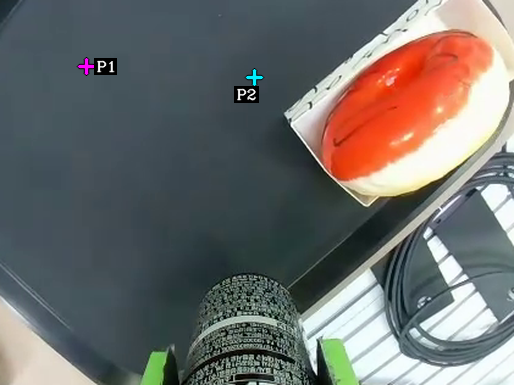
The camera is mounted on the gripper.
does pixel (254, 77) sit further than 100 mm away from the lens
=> Yes
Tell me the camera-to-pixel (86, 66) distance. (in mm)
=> 229 mm
